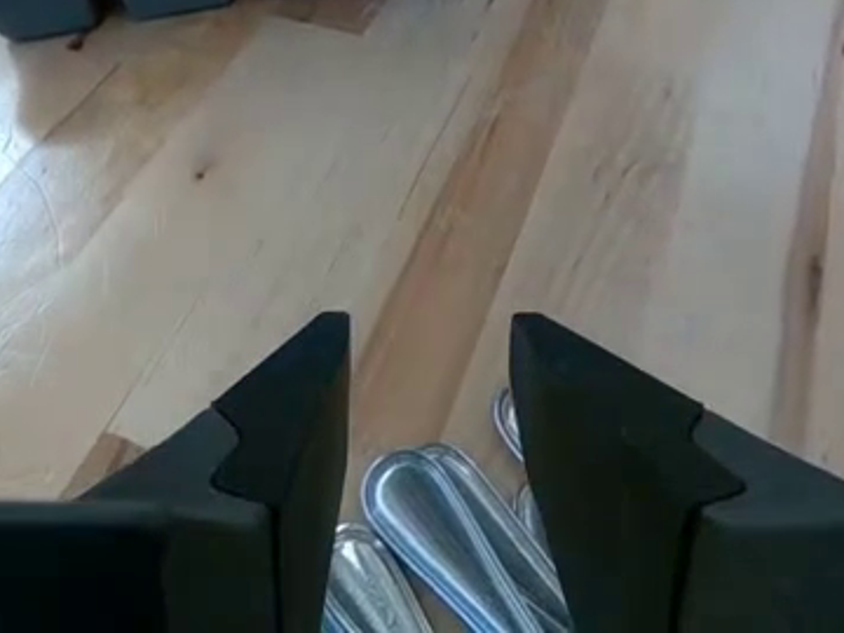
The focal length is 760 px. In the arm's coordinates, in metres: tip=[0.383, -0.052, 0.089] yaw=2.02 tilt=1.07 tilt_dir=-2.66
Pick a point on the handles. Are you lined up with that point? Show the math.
Handles: pixel (430, 516)
Going straight down, the gripper lands at: (434, 553)
Gap right in the picture ≈ -0.001 m
Gap up in the picture ≈ 0.008 m
Picture right, in the arm's axes = (cos(yaw), sin(yaw)) = (cos(2.02), sin(2.02)) = (-0.434, 0.901)
Picture up, in the arm's axes = (-sin(yaw), cos(yaw)) = (-0.901, -0.434)
Move = gap right × picture right + gap up × picture up = -0.001 × (-0.434, 0.901) + 0.008 × (-0.901, -0.434) = (-0.007, -0.004) m
Target = tip + move = (0.383, -0.052) + (-0.007, -0.004) = (0.376, -0.056) m
Distance to move = √((-0.007)² + (-0.004)²) = 0.008 m
Lined up (within 0.02 m)? 0.008 < 0.02, so yes
